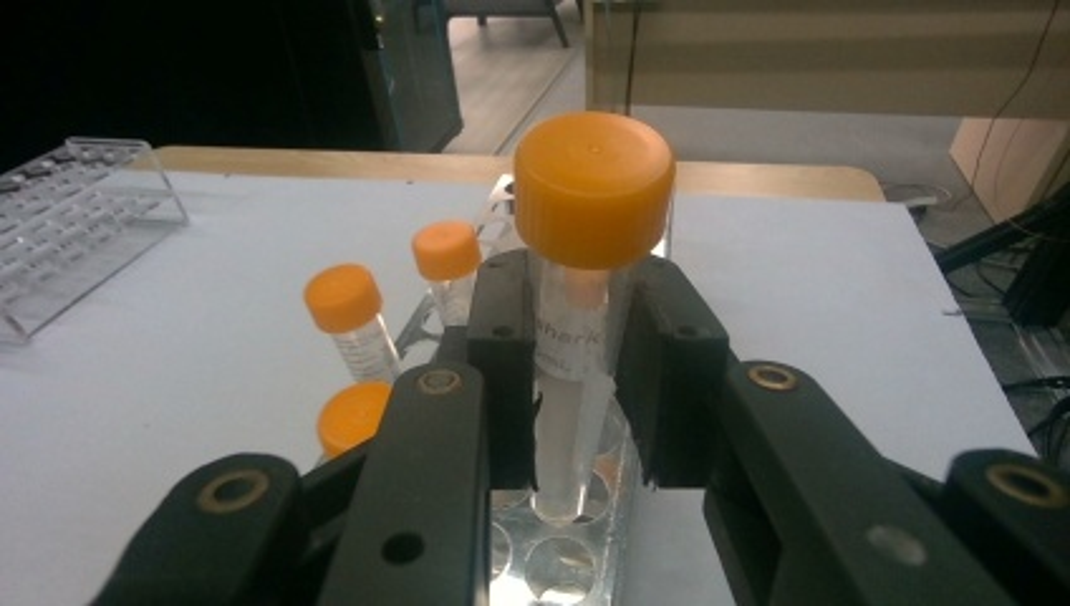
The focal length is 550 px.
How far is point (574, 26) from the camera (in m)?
3.533
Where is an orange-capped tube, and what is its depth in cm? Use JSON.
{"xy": [344, 299], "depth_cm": 15.7}
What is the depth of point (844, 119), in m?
2.097
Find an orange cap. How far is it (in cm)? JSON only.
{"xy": [596, 165], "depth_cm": 6.1}
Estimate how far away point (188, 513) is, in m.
0.054
